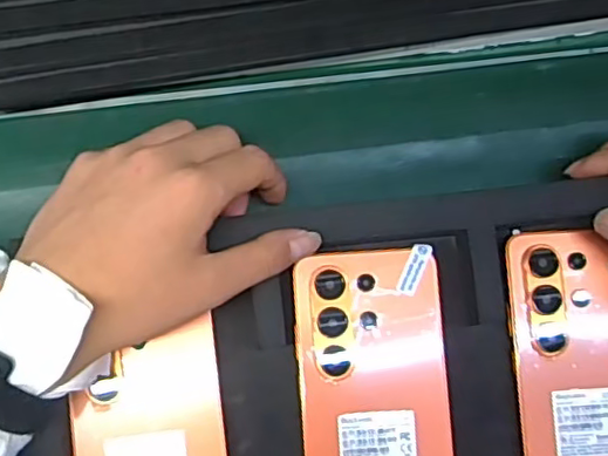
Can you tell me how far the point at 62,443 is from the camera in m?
0.342

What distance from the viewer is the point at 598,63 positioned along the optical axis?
1.440 ft

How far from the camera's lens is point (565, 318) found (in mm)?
385

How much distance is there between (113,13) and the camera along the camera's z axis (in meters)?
0.313

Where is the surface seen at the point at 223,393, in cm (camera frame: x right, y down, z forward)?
(-4.2, 8.7, 36.5)

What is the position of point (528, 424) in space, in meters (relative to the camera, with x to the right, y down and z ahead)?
(0.119, 0.105, 0.376)

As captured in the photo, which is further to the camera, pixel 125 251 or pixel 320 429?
pixel 320 429

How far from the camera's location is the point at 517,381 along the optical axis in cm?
38.0

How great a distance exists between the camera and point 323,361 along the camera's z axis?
37.0 cm

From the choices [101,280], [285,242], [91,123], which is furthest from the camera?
[91,123]

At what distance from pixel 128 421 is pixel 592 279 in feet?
0.852

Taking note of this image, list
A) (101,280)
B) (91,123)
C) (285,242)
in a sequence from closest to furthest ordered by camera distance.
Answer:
1. (101,280)
2. (285,242)
3. (91,123)

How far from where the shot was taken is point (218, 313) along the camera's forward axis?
370 mm

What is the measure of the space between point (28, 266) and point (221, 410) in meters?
0.122

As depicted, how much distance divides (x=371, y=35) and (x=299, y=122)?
0.201ft

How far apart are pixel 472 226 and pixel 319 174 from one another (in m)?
0.090

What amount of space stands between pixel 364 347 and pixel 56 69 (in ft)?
0.692

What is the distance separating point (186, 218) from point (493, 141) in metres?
0.194

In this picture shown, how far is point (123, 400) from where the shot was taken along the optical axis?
356 mm

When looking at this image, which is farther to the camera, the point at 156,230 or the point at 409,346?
the point at 409,346

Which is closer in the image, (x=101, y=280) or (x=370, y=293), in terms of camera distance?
(x=101, y=280)

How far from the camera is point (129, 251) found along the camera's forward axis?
308mm

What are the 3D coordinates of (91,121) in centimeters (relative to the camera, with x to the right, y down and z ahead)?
(-11.8, -5.9, 39.5)
